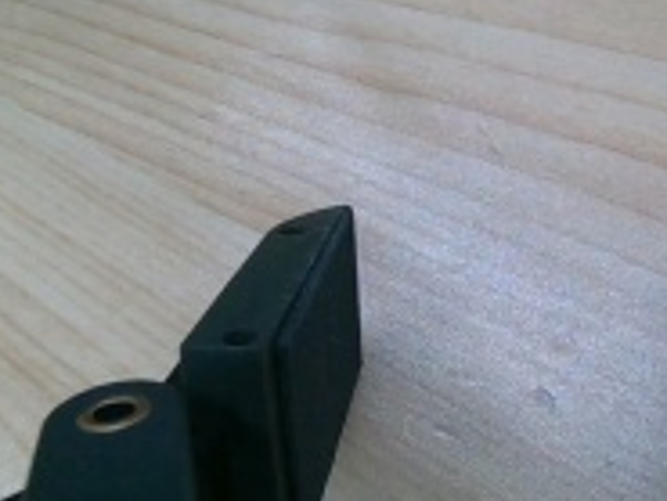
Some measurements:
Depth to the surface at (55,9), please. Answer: 152 mm
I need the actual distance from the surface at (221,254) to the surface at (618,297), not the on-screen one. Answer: 59 mm
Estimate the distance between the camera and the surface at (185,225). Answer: 125 mm
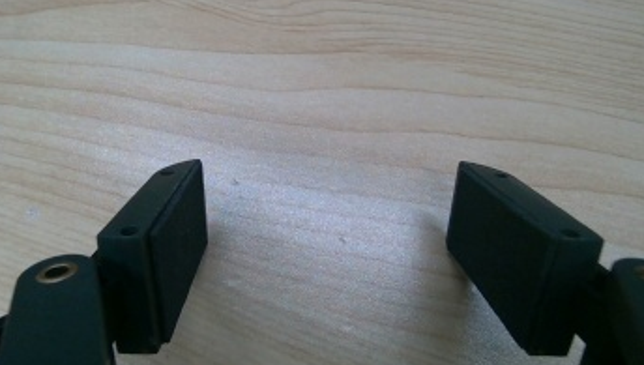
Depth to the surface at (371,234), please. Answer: 113 mm
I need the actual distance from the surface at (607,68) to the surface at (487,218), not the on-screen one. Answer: 109 mm
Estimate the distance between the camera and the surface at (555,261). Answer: 68 mm
